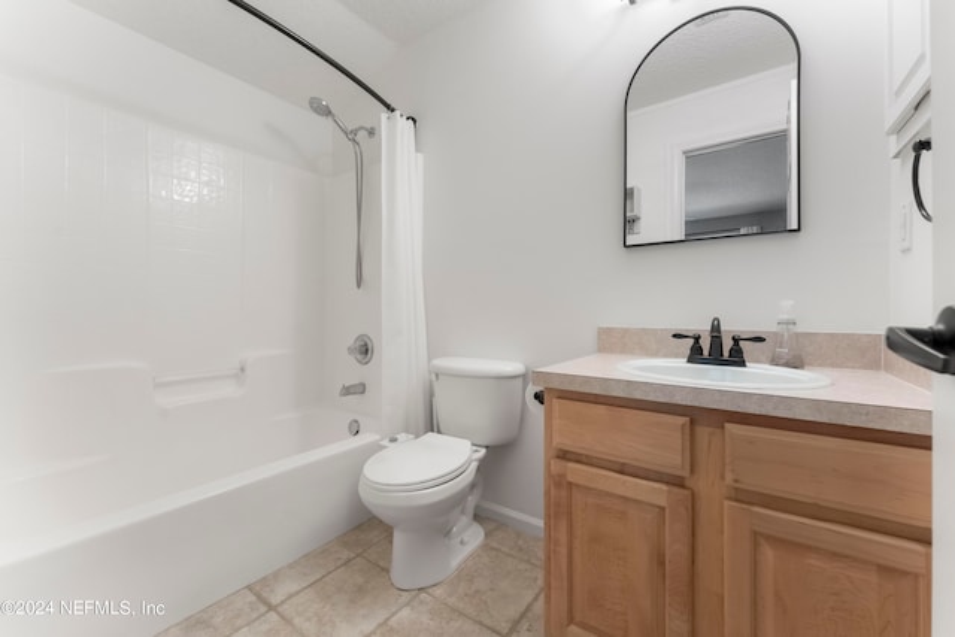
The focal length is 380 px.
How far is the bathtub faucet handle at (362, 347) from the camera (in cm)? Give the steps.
Edge pixels: (363, 333), (363, 365)
Actual span ≈ 18.7 cm
Apparent span = 365 - 333 = 32 px
Distance from the camera = focal length * actual span / apparent span = 380 * 18.7 / 32 = 222.1 cm
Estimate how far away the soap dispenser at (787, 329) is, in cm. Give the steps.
Edge pixels: (792, 300), (785, 367)
Actual span ≈ 19.6 cm
Apparent span = sqrt((792 - 785)^2 + (367 - 300)^2) = 67 px
Distance from the camera = focal length * actual span / apparent span = 380 * 19.6 / 67 = 111.2 cm
